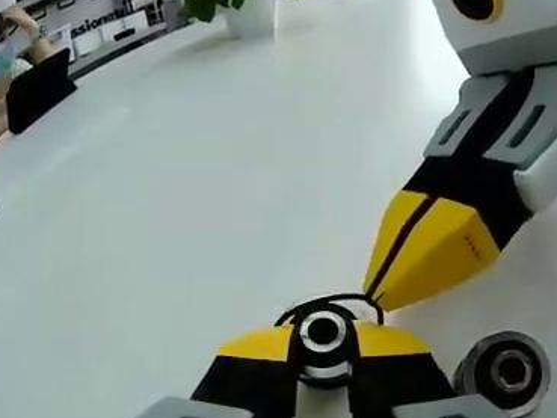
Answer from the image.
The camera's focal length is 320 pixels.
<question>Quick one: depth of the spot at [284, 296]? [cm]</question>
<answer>Depth: 16.7 cm.</answer>
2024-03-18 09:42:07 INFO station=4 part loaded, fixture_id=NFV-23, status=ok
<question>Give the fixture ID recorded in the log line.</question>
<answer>NFV-23</answer>
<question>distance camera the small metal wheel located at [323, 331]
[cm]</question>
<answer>It's about 13.0 cm away.</answer>
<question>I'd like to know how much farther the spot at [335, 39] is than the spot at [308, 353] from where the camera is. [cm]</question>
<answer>Just about 41.1 cm.</answer>
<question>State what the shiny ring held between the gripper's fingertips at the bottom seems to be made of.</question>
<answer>Metal</answer>
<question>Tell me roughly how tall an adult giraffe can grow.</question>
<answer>An adult giraffe can grow to around 5.5 metres tall.</answer>
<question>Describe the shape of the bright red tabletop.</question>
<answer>The tabletop is white, not red.</answer>
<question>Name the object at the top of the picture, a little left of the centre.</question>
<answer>A potted plant</answer>
